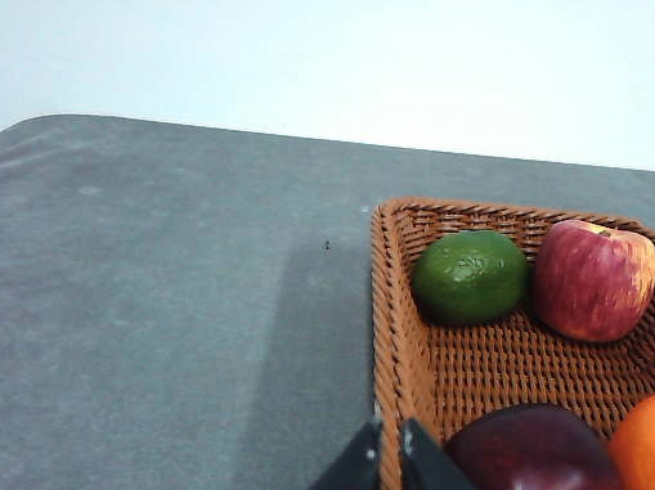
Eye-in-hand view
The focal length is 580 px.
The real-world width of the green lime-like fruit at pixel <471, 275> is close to 7.1 cm.
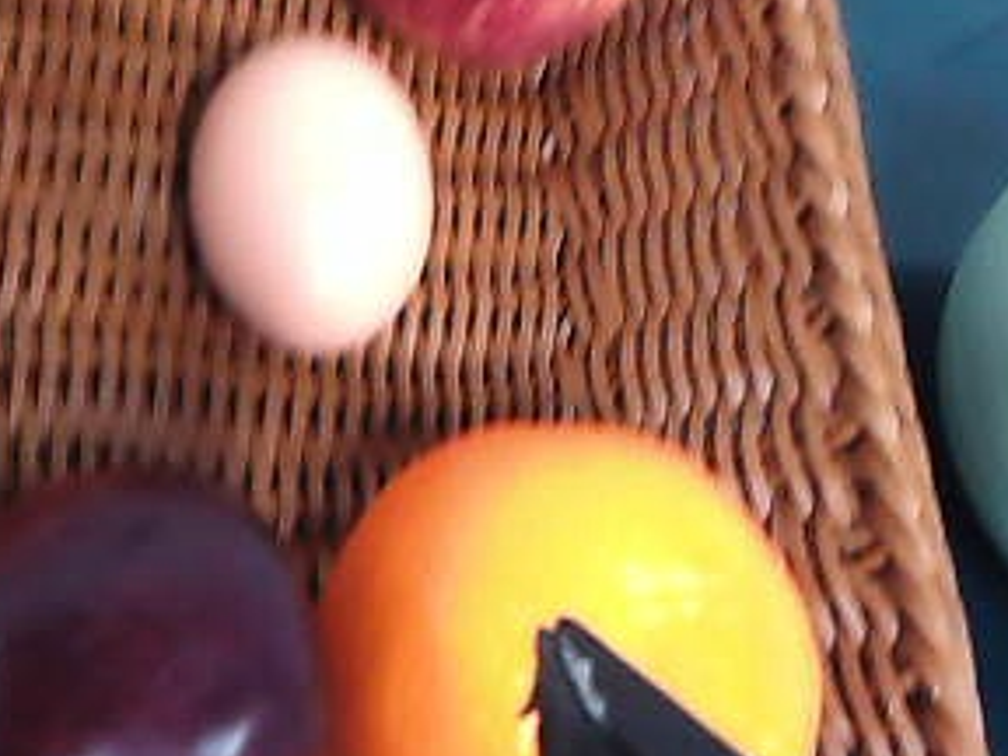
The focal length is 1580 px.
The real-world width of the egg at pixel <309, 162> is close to 4.2 cm.
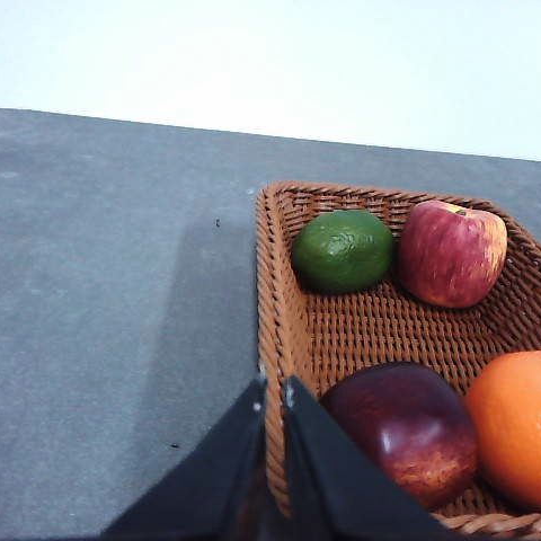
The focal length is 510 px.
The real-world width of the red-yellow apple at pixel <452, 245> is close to 6.8 cm.
